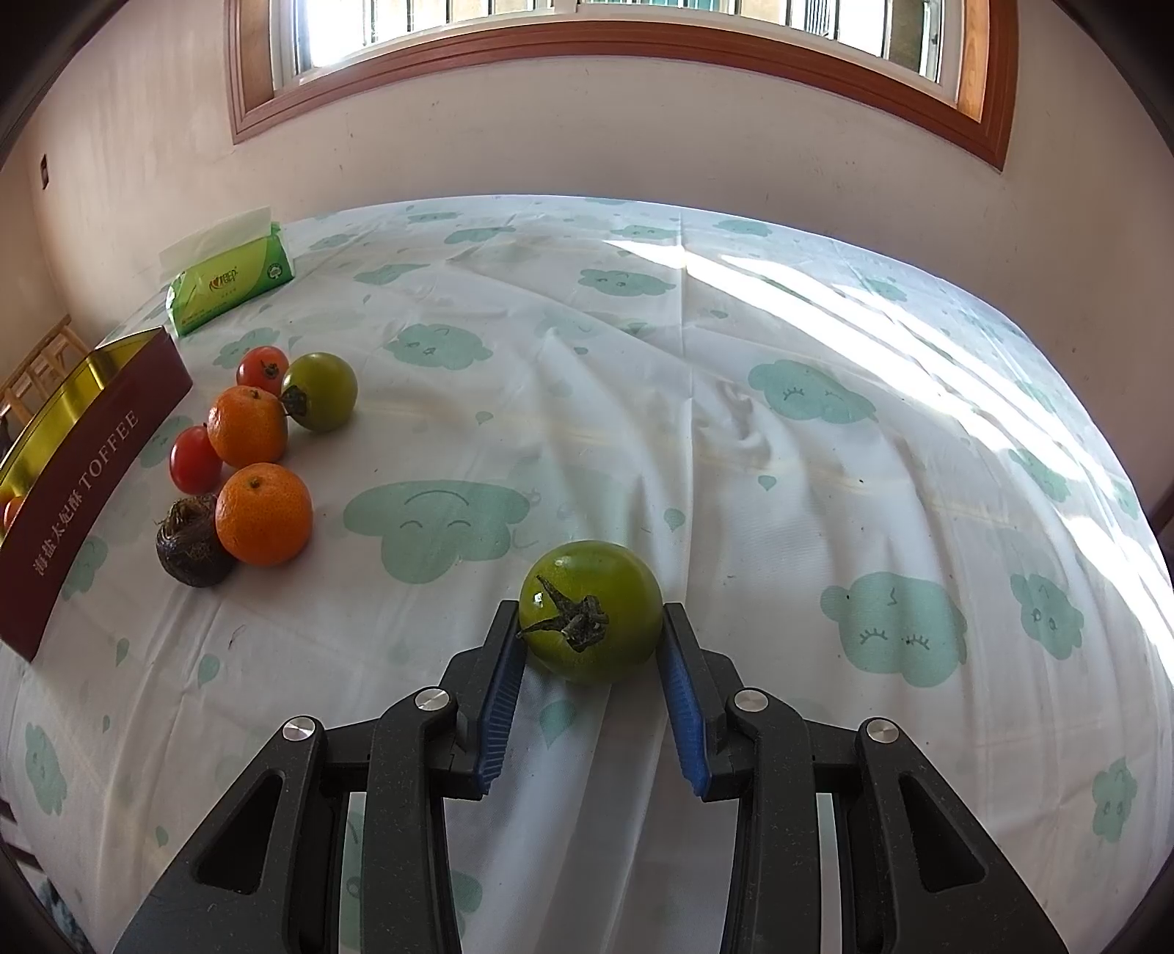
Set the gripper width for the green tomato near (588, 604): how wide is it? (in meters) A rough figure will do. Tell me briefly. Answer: The real-world width of the green tomato near (588, 604) is close to 0.04 m.
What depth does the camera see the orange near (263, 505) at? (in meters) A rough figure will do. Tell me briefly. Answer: The range from the camera to the orange near (263, 505) is 0.12 m.
